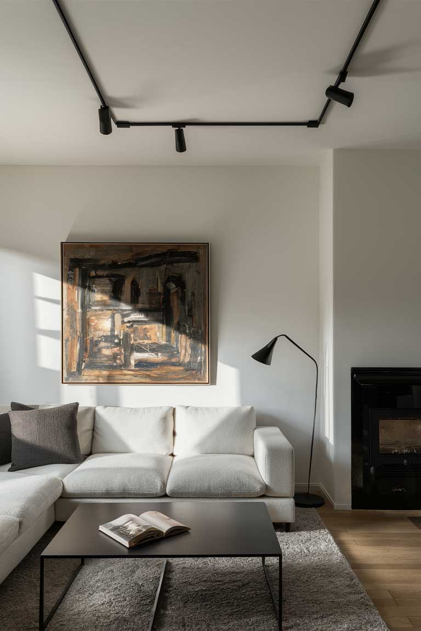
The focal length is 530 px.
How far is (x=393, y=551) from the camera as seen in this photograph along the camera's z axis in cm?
314

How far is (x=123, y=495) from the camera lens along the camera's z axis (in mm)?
3346

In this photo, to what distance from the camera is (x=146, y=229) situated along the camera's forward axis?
4379 mm

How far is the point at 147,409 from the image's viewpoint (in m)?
4.10

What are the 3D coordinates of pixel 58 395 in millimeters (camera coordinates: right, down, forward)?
(-1249, 662, 4348)

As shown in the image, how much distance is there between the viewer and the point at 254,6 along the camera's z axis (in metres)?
2.20

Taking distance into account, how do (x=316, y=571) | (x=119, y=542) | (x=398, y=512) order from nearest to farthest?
(x=119, y=542) → (x=316, y=571) → (x=398, y=512)

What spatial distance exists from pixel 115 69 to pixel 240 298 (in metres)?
2.12

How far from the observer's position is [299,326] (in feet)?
14.3

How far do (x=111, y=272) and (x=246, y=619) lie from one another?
9.10 feet

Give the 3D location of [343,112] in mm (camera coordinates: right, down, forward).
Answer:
(829, -1265, 3279)

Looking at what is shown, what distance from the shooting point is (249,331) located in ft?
14.3

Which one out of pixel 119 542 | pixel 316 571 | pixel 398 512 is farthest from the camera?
pixel 398 512

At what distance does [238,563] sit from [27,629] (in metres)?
1.14

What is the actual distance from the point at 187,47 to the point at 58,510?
2.81m

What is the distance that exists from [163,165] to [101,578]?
3085mm

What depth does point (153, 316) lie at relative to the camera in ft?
14.1

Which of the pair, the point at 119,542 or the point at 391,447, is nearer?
the point at 119,542

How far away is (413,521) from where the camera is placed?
12.1ft

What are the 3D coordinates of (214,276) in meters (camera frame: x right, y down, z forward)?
(0.03, -0.32, 4.38)

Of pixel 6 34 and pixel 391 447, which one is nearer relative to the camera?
pixel 6 34

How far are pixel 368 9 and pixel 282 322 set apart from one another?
8.27ft
